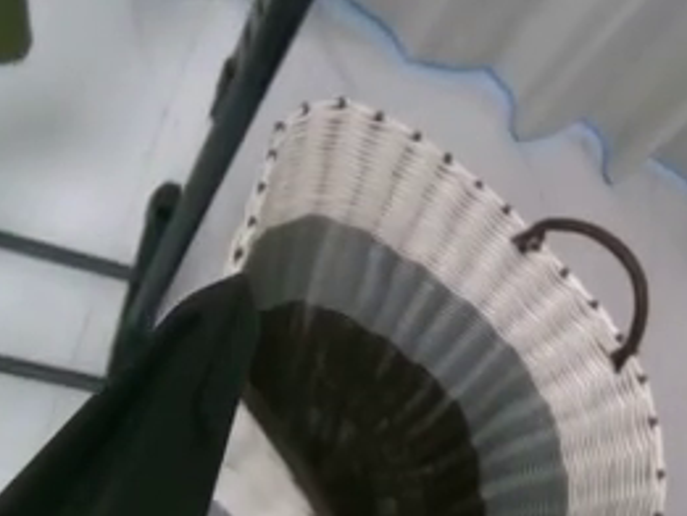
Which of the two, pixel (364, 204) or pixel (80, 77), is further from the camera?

pixel (80, 77)

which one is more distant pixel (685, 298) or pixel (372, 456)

pixel (685, 298)

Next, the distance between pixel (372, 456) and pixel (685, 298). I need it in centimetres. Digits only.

70.9

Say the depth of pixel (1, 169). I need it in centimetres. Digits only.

107.5

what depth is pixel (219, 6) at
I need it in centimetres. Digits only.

130.1

